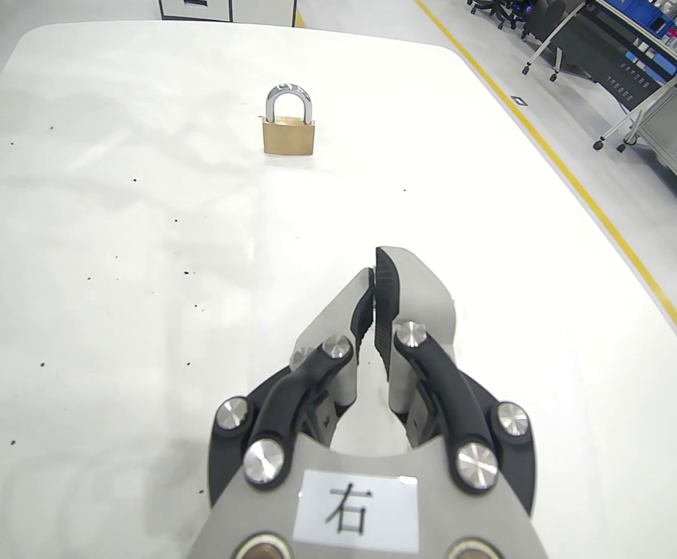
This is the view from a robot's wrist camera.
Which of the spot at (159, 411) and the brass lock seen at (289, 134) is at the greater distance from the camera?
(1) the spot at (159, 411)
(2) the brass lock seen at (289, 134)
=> 2
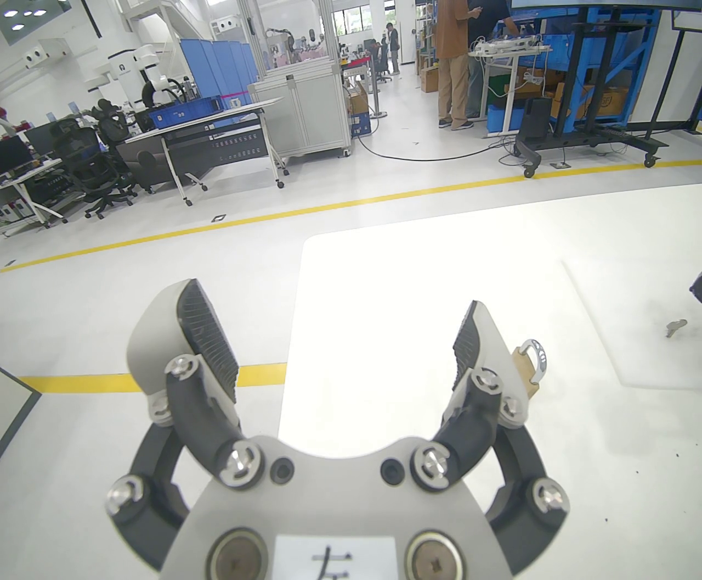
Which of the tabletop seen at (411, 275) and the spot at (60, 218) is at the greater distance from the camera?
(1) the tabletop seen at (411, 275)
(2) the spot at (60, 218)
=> 2
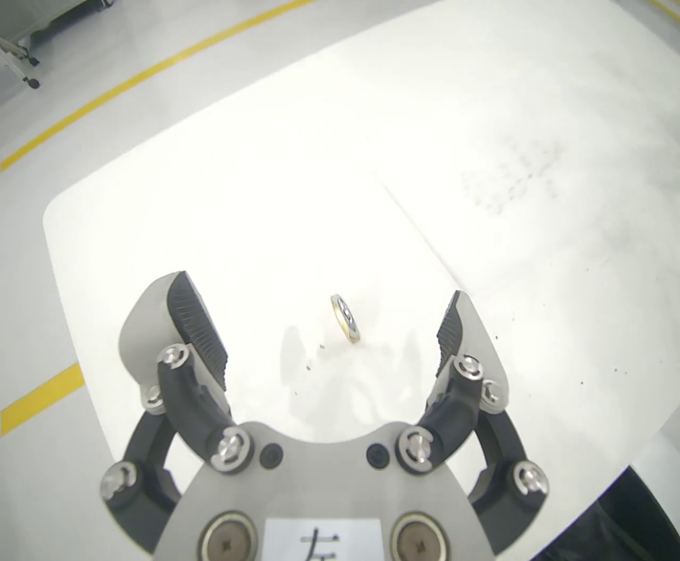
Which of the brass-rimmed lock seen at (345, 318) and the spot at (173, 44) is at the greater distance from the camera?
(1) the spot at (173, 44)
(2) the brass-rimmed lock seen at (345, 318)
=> 1
